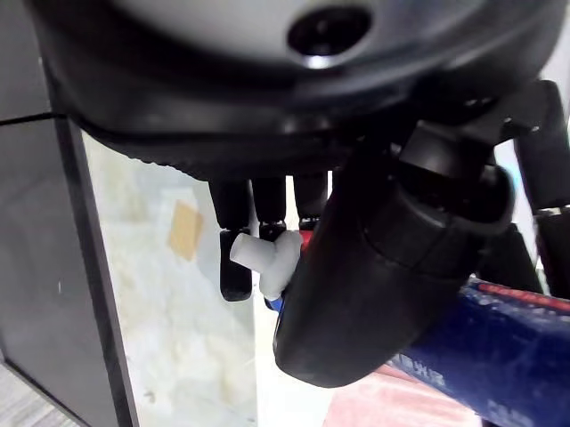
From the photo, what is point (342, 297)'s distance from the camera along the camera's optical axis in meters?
0.069

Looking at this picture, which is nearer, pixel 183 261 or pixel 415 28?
pixel 415 28

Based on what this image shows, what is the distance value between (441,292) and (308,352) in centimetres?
4.4

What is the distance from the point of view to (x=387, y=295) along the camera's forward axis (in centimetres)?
6.4

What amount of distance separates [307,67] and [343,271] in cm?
4.4

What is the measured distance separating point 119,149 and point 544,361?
110 mm

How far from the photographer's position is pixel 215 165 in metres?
0.080

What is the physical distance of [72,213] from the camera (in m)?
0.222

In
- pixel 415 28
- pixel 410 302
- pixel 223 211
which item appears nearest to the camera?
pixel 415 28

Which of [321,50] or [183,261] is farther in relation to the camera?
[183,261]

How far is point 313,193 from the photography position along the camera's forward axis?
13.2 cm

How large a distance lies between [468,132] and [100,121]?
0.075 metres

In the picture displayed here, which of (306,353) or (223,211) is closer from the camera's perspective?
(306,353)

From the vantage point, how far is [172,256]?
0.176 meters

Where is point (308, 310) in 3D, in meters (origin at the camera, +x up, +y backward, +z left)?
(-0.025, -0.077, -0.003)

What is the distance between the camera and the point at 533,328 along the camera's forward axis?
0.064 m

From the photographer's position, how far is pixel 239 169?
0.089m

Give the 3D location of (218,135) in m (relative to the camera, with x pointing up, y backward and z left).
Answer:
(0.019, -0.059, 0.017)

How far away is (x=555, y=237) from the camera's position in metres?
0.114

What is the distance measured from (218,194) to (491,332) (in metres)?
0.109

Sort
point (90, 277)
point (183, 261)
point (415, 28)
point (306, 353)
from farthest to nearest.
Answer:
point (90, 277) > point (183, 261) > point (306, 353) > point (415, 28)

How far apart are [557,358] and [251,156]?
3.34 inches

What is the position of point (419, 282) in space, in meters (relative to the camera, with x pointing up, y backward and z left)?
(-0.013, -0.060, -0.027)
